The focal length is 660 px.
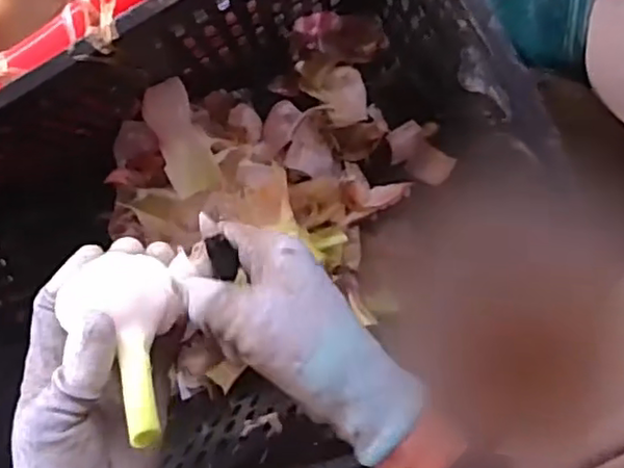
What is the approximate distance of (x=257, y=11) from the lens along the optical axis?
0.485m

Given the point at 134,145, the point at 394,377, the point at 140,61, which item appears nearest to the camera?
the point at 394,377

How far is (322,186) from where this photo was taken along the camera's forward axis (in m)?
0.553

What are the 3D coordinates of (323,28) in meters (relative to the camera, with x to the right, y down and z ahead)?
(0.009, -0.178, 0.560)

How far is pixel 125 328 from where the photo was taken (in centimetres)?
31.0

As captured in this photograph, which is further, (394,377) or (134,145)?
(134,145)

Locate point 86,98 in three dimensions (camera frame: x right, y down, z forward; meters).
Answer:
(-0.169, -0.102, 0.473)

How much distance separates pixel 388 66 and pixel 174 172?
8.23 inches

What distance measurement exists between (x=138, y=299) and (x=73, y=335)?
0.112 ft

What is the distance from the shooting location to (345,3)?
0.561 m

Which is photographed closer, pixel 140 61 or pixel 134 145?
pixel 140 61

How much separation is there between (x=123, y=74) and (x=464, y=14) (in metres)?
0.239

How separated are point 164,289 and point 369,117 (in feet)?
0.958

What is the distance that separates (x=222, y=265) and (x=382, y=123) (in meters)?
0.258

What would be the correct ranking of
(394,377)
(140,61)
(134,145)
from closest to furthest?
1. (394,377)
2. (140,61)
3. (134,145)

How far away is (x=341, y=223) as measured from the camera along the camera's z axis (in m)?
0.555

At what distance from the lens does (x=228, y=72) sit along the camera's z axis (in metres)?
0.578

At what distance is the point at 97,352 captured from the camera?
0.983 ft

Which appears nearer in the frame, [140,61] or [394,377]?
[394,377]

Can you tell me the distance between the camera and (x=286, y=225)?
1.700 ft

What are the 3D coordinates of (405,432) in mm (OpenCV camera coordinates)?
(41, 91, 324)

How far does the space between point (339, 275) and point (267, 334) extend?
0.232 metres

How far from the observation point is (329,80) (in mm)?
573
